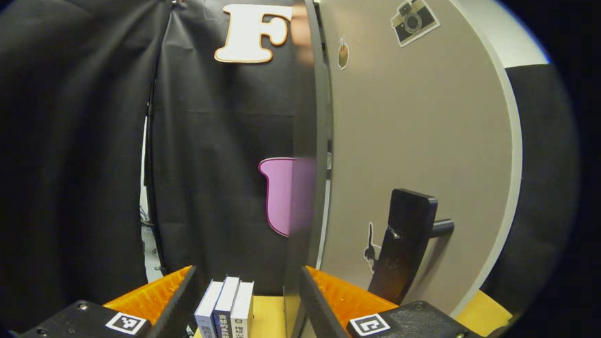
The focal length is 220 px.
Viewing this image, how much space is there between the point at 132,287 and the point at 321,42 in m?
0.82

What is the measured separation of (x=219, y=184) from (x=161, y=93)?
36.3cm

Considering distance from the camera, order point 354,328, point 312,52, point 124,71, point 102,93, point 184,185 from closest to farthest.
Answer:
point 354,328, point 312,52, point 102,93, point 124,71, point 184,185

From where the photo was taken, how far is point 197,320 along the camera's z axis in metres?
0.31

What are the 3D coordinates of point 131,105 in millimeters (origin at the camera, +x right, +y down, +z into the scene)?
(-427, -199, 422)

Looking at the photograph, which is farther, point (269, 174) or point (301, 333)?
point (269, 174)

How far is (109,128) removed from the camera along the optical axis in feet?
1.21

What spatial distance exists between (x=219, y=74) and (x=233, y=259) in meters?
0.68

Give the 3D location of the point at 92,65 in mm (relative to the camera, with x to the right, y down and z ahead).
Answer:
(-443, -284, 266)

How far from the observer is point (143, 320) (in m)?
0.05

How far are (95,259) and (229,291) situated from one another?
1.188 ft

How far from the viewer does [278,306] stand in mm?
634

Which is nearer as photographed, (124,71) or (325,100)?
(325,100)

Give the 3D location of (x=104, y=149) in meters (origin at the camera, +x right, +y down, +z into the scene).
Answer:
(-0.456, -0.060, 0.361)

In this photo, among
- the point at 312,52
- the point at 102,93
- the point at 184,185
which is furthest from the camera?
the point at 184,185

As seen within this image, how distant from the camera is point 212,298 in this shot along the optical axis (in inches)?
14.78

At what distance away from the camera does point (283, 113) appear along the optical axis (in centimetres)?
61.7

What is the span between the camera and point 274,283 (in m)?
0.69

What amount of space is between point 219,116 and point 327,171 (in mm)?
434

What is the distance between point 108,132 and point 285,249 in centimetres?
65.9

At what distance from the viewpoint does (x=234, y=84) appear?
0.58 m

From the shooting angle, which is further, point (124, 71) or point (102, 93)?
point (124, 71)

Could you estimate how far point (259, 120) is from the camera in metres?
0.61
